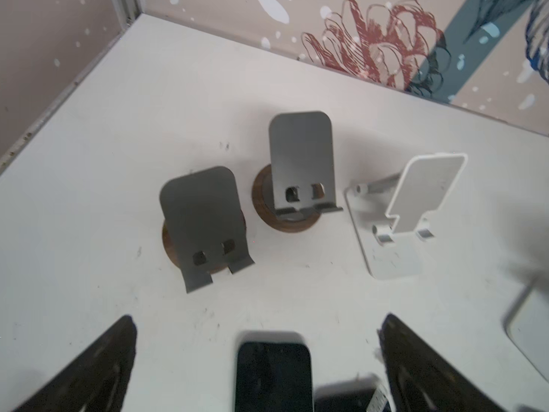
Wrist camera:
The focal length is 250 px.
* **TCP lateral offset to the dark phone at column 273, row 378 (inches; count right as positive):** 0.7
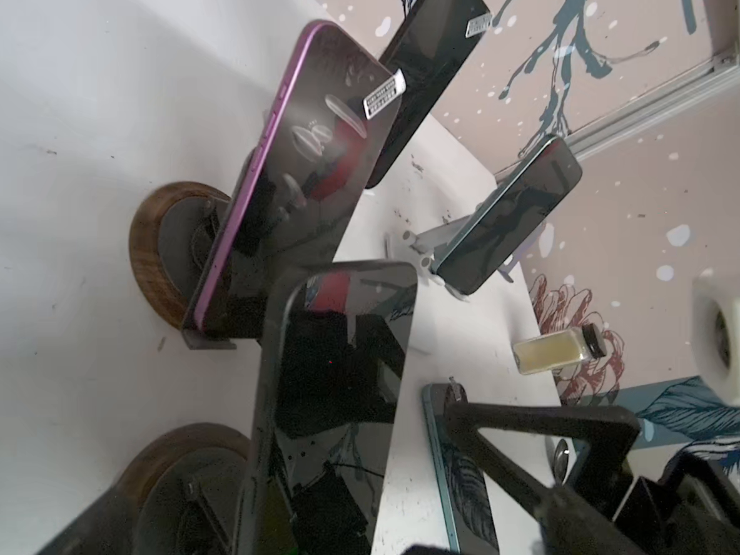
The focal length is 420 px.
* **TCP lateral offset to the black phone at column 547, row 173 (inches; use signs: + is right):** 7.1
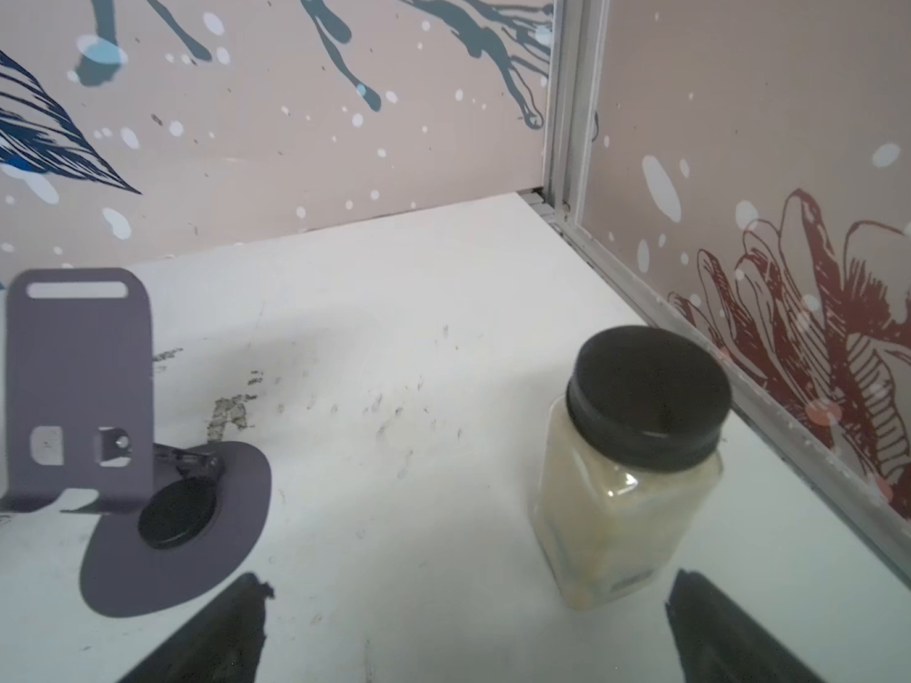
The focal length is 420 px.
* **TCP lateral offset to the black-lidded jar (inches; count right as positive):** 1.6
